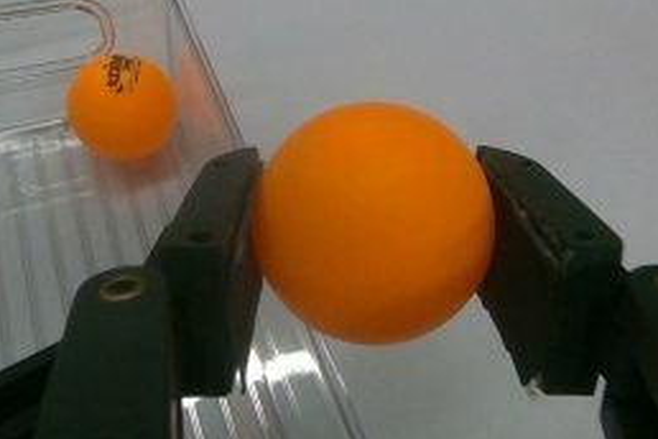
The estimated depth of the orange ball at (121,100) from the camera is 19.3 cm.
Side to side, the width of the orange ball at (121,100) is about 3.7 cm.
